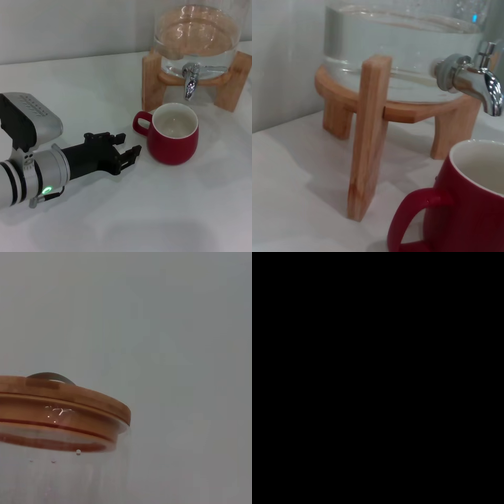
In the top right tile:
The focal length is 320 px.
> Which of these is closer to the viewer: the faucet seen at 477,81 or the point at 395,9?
The faucet seen at 477,81
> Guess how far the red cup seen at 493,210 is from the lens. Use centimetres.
19.8 cm
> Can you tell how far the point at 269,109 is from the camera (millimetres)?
409 mm
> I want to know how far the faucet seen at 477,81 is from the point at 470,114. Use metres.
0.123 m
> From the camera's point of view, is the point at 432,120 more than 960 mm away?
No
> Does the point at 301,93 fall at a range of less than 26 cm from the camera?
No
